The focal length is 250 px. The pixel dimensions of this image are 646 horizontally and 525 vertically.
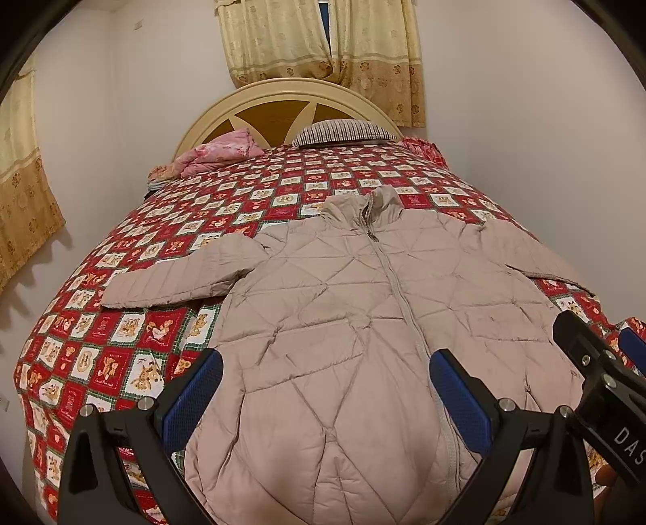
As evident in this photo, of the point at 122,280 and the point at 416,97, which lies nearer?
the point at 122,280

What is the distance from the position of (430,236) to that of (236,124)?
168.6cm

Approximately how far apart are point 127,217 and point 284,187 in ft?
2.806

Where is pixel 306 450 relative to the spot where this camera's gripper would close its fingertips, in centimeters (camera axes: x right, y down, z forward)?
(-1.6, 11.9, 4.8)

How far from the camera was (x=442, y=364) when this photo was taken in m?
0.093

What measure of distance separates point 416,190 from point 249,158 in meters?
1.084

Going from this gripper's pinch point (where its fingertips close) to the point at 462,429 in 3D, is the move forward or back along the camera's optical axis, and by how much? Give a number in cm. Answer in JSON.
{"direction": "back", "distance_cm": 6.2}

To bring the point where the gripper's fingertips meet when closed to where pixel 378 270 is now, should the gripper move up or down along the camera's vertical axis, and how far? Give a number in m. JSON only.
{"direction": "up", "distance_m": 0.043}

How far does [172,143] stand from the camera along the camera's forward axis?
151.9cm

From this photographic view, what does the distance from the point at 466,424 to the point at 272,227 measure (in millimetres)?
502

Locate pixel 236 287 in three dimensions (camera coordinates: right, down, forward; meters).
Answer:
(-0.138, 0.019, 0.373)

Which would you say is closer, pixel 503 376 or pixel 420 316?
pixel 503 376

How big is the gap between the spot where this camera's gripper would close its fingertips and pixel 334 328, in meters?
0.160

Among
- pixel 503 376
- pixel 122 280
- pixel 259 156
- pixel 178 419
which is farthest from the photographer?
pixel 259 156

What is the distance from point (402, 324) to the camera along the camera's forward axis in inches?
11.31

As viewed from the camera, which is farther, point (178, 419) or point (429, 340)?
point (429, 340)

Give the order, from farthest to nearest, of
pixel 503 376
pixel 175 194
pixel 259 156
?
pixel 259 156 > pixel 175 194 > pixel 503 376

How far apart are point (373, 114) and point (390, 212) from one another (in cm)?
139.5

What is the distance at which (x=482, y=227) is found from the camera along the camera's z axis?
458 millimetres

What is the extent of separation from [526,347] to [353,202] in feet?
1.421

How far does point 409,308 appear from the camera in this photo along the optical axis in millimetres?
311

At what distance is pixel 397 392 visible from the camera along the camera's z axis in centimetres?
21.4

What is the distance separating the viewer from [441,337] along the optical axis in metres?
0.270

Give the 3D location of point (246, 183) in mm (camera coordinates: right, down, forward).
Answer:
(-321, -375, 929)

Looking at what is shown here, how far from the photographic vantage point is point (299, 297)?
340 millimetres

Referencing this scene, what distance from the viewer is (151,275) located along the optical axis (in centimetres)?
45.1

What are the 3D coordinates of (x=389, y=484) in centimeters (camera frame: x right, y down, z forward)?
(5.5, 17.9, 15.0)
